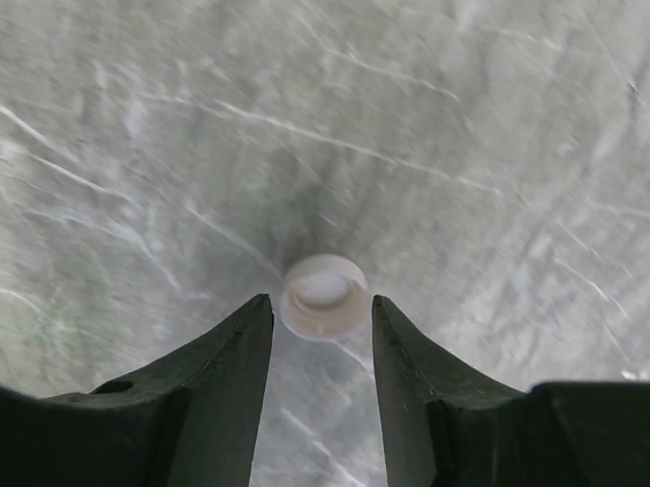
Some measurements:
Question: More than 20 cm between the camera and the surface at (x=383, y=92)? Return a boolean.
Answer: false

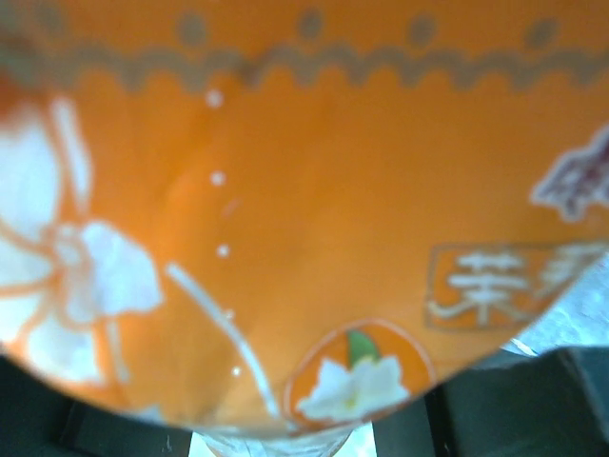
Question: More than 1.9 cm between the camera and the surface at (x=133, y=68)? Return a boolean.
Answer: true

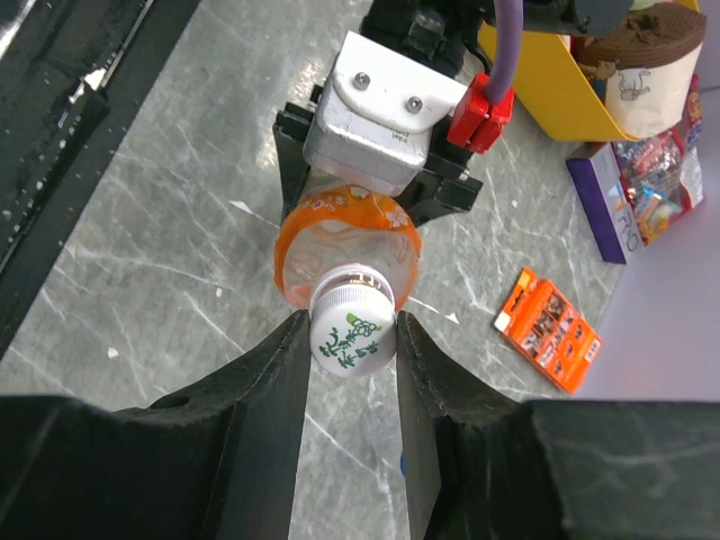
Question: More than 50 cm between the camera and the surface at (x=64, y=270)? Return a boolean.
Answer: false

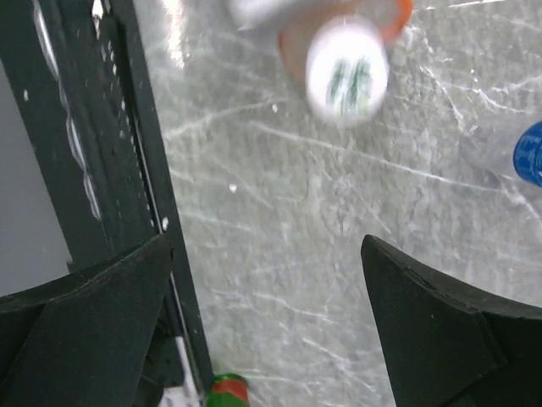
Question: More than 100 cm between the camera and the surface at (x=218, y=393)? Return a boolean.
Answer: false

